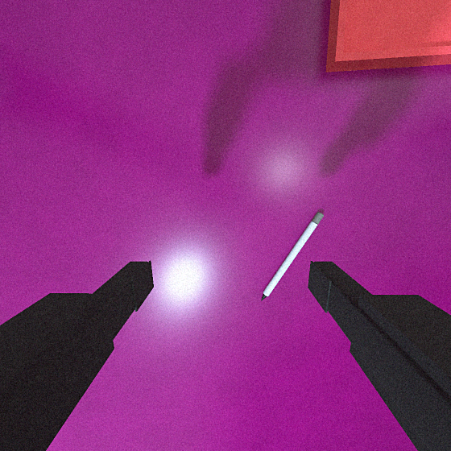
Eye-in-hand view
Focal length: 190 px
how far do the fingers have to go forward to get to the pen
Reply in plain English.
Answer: Along the gripper's pointing direction, the pen lies ahead of the fingertips by 9.7 cm.
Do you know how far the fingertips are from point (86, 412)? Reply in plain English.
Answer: Distance from the fingertips to point (86, 412): 38.9 cm.
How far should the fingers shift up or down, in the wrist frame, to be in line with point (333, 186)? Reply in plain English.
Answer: In the end effector frame, the vertical misalignment between the approach axis and point (333, 186) is 5.0 cm up.
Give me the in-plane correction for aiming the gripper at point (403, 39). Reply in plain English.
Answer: To center point (403, 39) on the tool axis, the gripper moves 15.6 cm to the right and 18.1 cm up.
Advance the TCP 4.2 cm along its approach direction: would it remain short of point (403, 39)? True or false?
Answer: True.
